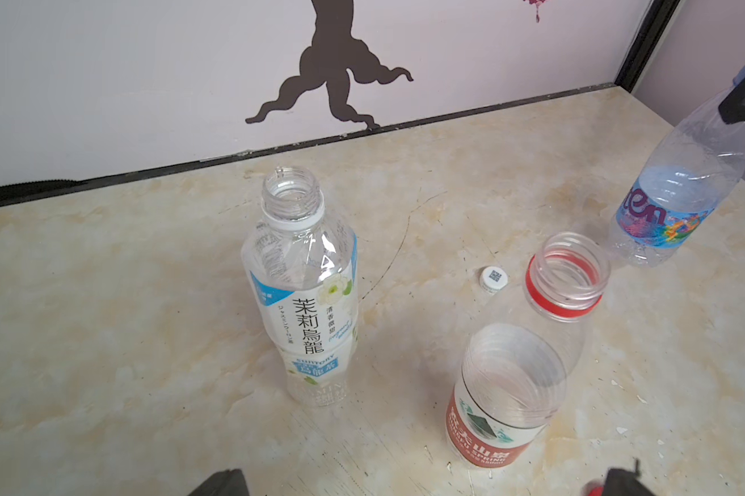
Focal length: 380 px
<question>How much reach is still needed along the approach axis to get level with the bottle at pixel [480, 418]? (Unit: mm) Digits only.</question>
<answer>102</answer>
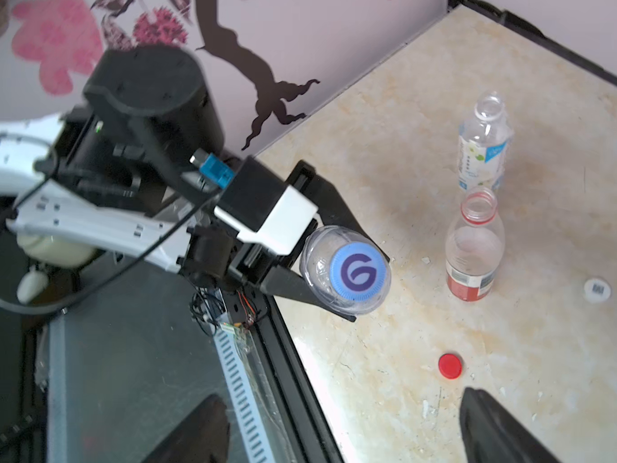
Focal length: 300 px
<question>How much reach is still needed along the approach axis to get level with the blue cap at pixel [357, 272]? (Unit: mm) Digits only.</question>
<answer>72</answer>
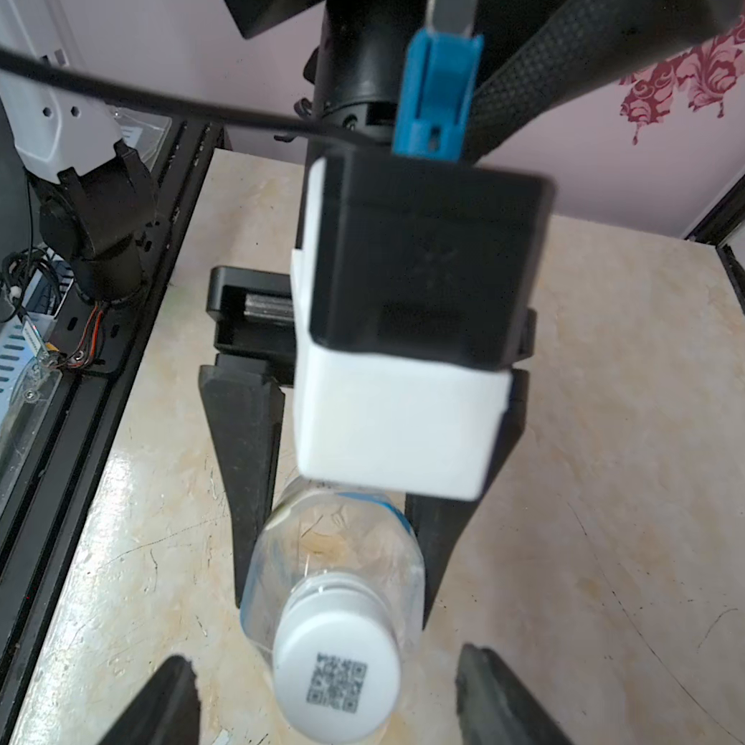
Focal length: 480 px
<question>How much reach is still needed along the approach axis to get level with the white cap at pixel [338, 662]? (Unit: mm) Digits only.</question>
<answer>10</answer>
